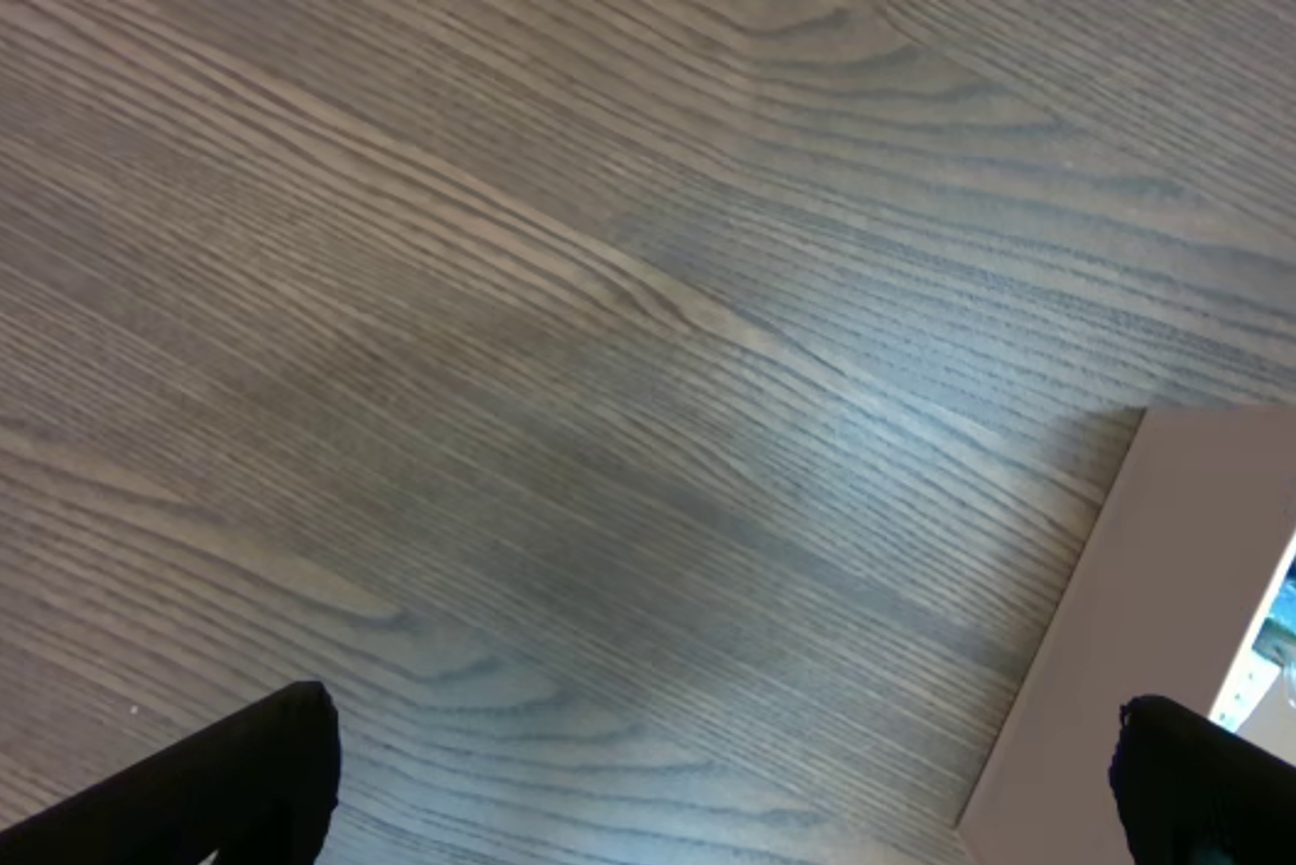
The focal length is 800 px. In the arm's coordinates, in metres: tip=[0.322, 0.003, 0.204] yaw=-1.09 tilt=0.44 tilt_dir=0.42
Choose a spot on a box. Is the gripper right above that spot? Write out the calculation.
Box: pixel (1228, 474)
Spot straight below the gripper: (714, 522)
Offset right in the picture ≈ 0.160 m
Offset up in the picture ≈ 0.023 m
Picture right, in the arm's axes = (cos(yaw), sin(yaw)) = (cos(-1.09), sin(-1.09)) = (0.462, -0.887)
Picture up, in the arm's axes = (-sin(yaw), cos(yaw)) = (0.887, 0.462)
Move = offset right × picture right + offset up × picture up = 0.160 × (0.462, -0.887) + 0.023 × (0.887, 0.462) = (0.094, -0.131) m
Target = tip + move = (0.322, 0.003) + (0.094, -0.131) = (0.416, -0.128) m
Distance to move = √(0.094² + (-0.131)²) = 0.161 m
Lined up (within 0.02 m)? 0.161 ≥ 0.02, so no
